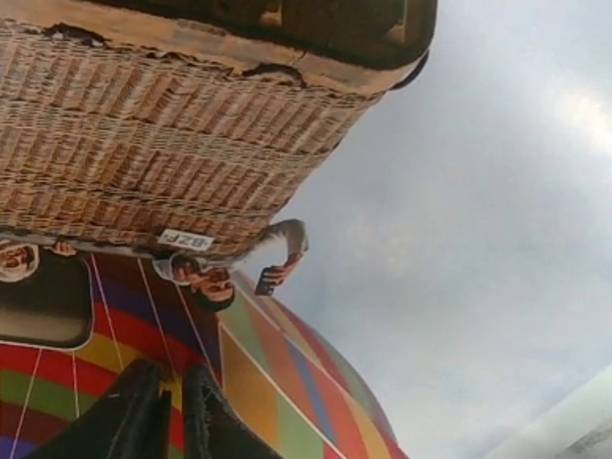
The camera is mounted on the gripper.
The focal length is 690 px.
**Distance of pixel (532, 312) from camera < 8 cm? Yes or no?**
No

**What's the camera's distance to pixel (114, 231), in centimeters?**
12.0 cm

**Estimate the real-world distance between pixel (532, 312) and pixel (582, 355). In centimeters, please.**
2.5 cm

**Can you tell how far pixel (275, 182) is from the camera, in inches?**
4.8 in

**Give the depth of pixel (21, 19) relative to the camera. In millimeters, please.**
93 mm

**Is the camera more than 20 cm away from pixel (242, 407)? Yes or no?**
No

